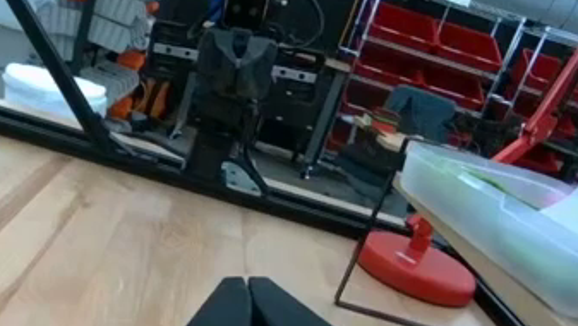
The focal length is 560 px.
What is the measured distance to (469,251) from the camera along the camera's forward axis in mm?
361

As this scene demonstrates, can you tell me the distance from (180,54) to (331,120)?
3510mm

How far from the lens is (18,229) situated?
47.4cm

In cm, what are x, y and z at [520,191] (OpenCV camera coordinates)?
(18.2, 2.4, 48.4)

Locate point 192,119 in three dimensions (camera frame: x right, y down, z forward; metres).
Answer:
(-0.130, -0.058, 0.737)

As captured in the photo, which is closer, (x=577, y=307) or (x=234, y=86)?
(x=577, y=307)

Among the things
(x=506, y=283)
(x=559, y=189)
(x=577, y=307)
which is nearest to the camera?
(x=577, y=307)

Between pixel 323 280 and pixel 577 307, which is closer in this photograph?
pixel 577 307

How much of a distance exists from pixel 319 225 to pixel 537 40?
4383 mm

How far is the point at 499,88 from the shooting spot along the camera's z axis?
4534mm

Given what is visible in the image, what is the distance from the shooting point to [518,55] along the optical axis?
15.097 feet

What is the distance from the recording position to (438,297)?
660mm

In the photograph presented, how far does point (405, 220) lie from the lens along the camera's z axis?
87.0cm

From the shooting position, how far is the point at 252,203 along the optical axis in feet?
2.49

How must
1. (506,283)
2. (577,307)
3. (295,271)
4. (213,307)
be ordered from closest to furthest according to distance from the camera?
1. (213,307)
2. (577,307)
3. (506,283)
4. (295,271)

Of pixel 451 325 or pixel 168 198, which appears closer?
pixel 451 325

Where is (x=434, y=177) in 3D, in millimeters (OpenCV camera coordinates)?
(100, 11, 417)

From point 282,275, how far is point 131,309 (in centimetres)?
20.6

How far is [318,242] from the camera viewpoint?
2.375ft

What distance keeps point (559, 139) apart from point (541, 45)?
798mm

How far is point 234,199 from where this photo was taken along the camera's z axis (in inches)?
29.74

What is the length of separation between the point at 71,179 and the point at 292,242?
0.923ft

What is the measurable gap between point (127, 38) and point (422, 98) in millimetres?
1897
